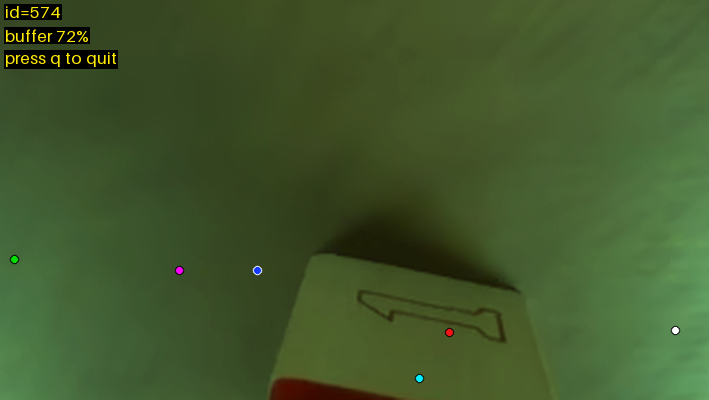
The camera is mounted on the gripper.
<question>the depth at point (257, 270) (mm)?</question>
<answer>102</answer>
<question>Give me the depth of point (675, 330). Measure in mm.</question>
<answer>100</answer>
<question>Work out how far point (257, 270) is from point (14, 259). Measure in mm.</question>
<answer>35</answer>
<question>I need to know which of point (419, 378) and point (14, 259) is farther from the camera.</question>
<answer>point (14, 259)</answer>
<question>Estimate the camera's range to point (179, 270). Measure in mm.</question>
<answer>103</answer>
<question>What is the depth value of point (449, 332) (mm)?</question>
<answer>86</answer>
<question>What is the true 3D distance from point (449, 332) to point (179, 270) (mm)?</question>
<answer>40</answer>
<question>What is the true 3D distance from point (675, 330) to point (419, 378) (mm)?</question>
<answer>44</answer>
